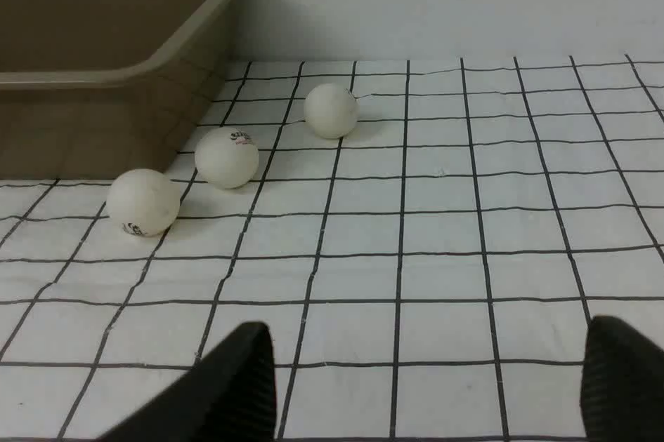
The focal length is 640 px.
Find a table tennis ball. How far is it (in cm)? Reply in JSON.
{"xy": [329, 104], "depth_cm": 45.2}
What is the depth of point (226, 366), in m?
0.095
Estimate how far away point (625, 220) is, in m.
0.377
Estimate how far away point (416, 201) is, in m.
0.403
